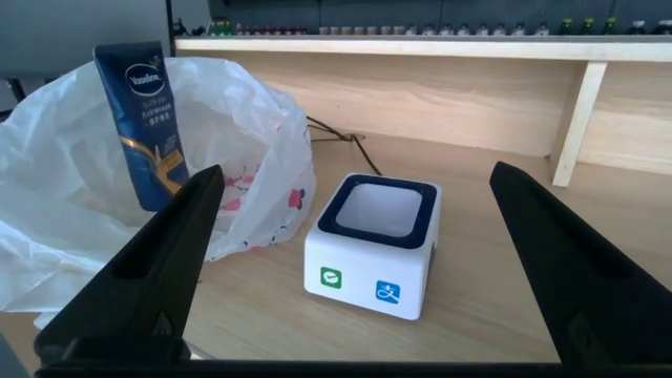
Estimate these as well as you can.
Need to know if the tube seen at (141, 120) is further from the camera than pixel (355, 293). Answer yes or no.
yes
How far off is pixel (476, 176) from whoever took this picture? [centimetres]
50.3 cm
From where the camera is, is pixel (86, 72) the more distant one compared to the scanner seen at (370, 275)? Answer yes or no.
yes
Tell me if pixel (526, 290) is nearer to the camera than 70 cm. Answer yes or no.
yes
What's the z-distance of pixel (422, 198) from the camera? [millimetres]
314 mm
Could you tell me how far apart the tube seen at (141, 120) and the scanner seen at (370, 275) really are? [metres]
0.274 m
